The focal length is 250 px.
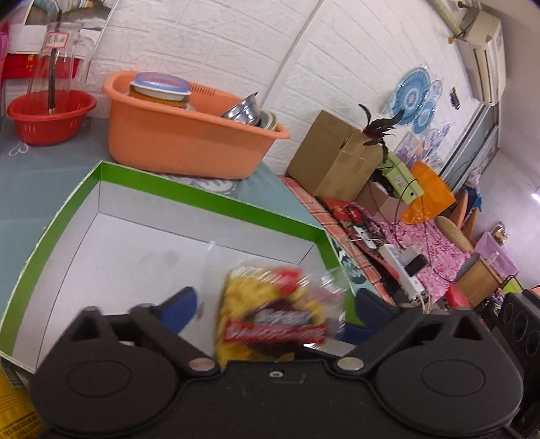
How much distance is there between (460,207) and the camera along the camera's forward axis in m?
2.058

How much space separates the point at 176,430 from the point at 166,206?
0.238 metres

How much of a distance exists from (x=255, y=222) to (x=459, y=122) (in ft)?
5.934

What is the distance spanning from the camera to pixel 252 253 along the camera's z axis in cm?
30.8

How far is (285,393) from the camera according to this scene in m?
0.051

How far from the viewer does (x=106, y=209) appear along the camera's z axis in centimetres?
22.9

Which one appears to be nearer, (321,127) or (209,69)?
(209,69)

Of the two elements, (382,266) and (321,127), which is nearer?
(382,266)

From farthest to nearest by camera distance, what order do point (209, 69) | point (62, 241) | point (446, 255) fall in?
point (446, 255) → point (209, 69) → point (62, 241)

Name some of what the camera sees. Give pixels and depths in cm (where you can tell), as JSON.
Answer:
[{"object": "box", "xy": [209, 199], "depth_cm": 25.1}, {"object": "basin", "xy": [189, 142], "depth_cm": 31.6}, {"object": "snack bag", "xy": [273, 321]}]

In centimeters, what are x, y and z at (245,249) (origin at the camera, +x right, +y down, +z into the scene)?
(-3.7, 2.2, 30.0)

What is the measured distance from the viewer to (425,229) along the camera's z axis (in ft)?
4.102

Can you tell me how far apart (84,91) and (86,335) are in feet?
1.691

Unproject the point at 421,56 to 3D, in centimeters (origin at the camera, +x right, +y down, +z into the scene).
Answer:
(58.7, -70.9, 70.5)

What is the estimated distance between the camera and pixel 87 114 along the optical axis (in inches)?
14.35

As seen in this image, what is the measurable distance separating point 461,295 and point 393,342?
70.30 inches

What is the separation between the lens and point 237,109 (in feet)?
1.084

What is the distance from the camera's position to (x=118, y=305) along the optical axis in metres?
0.176
